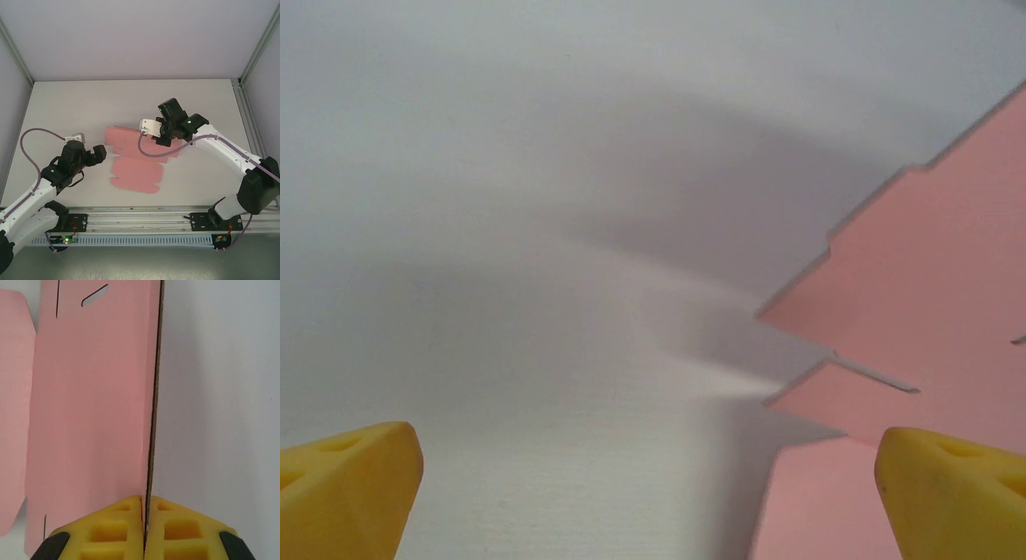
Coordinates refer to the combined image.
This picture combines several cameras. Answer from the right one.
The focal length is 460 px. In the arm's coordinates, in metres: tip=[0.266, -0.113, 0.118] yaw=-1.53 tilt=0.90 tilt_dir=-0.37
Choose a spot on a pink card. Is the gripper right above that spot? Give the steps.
Pink card: pixel (932, 292)
Where the gripper would land: (543, 447)
Error right in the image: about 0.082 m
Error up in the image: about 0.042 m
Image right, in the arm's axes = (cos(yaw), sin(yaw)) = (cos(-1.53), sin(-1.53)) = (0.041, -0.999)
Image up, in the arm's axes = (-sin(yaw), cos(yaw)) = (0.999, 0.041)
Move = error right * image right + error up * image up = 0.082 * (0.041, -0.999) + 0.042 * (0.999, 0.041) = (0.045, -0.080) m
Target = tip + move = (0.266, -0.113) + (0.045, -0.080) = (0.311, -0.193) m
Distance to move = sqrt(0.045^2 + (-0.080)^2) = 0.092 m
Lined up (within 0.02 m)? 0.092 >= 0.02, so no
